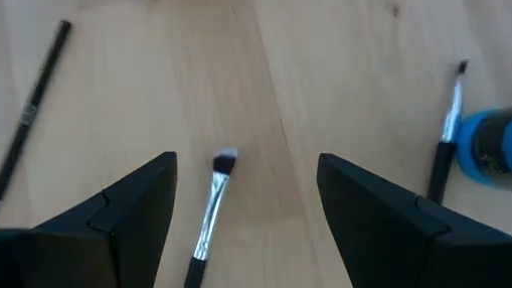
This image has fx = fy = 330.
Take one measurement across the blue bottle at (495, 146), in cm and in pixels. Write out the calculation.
True span ≈ 3.0 cm
Opposite edges: (495, 110), (495, 185)
Span in the image = 185 − 110 = 75 px
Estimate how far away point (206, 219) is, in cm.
15.8
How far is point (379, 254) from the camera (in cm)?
7.2
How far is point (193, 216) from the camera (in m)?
0.16
